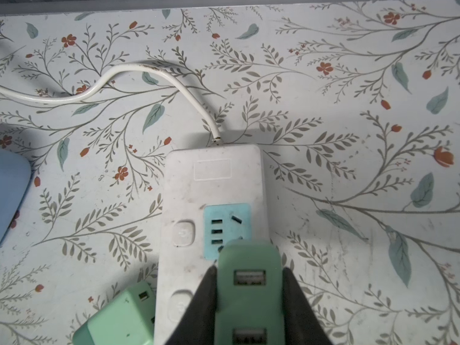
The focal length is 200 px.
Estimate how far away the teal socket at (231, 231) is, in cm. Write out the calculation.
Actual size ≈ 3.4 cm
Opposite edges: (204, 232), (251, 231)
Size in pixels = √((251 - 204)² + (232 - 231)²) = 47 px
Distance from the camera = focal length · actual size / size in pixels = 200 · 3.4 / 47 = 14.5 cm
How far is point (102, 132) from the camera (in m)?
0.208
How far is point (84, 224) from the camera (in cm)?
18.3
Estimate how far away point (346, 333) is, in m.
0.146
